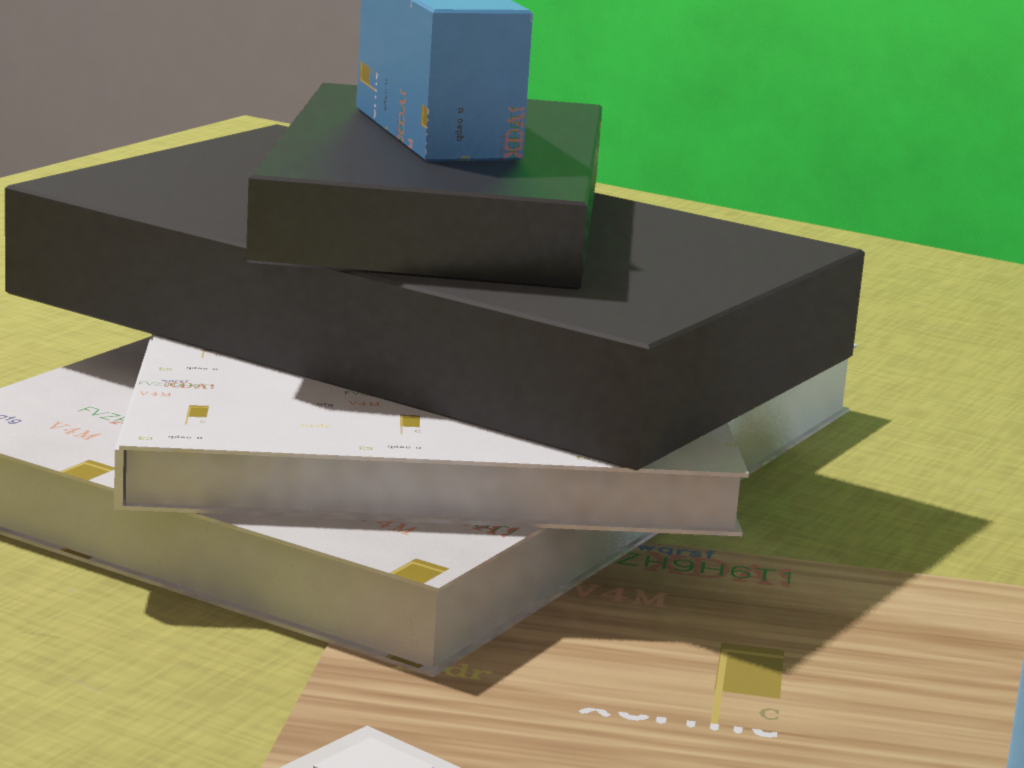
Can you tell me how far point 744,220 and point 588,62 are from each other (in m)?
0.239

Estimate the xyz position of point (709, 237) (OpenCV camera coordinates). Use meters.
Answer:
(0.053, -0.039, 0.613)

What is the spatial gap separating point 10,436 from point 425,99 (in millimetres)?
133

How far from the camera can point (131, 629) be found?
0.518m

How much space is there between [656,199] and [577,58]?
0.211 m

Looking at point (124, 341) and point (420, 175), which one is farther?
point (124, 341)

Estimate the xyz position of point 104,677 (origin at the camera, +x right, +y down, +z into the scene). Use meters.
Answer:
(-0.088, 0.063, 0.494)

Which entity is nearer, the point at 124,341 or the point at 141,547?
the point at 141,547

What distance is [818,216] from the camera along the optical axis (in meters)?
1.089

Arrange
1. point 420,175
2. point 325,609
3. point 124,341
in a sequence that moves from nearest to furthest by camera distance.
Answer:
point 325,609 → point 420,175 → point 124,341

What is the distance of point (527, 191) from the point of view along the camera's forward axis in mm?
555

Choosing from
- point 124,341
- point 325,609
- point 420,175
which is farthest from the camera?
point 124,341

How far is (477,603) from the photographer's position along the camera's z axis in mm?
517

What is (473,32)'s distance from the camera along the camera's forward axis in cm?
57.1

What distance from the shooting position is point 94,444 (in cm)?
56.6

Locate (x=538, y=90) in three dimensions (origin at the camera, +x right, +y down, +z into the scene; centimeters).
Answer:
(1.3, -14.7, 114.6)

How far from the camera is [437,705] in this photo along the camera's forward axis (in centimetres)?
49.1

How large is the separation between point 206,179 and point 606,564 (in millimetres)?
163

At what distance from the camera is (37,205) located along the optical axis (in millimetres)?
611

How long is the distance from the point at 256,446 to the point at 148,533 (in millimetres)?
36

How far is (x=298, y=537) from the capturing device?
518 mm

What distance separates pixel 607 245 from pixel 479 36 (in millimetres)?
66

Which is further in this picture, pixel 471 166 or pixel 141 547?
pixel 471 166
